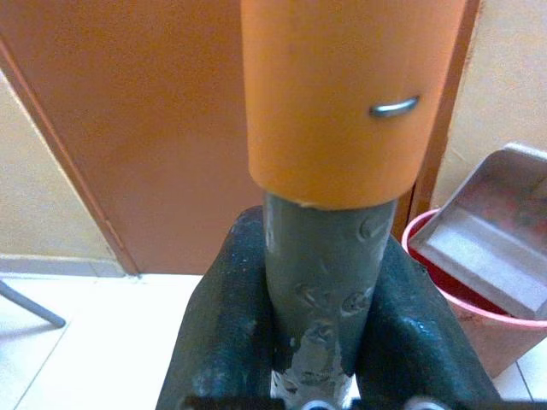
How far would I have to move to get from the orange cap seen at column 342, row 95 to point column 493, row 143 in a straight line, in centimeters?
75.8 cm.
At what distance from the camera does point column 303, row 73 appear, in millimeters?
48 mm.
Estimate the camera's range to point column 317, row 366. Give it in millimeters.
67 mm.
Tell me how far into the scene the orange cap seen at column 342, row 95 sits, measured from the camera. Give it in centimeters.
4.7 cm.
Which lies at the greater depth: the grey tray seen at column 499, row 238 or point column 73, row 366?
Point column 73, row 366.
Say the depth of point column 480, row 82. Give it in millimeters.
604 mm.
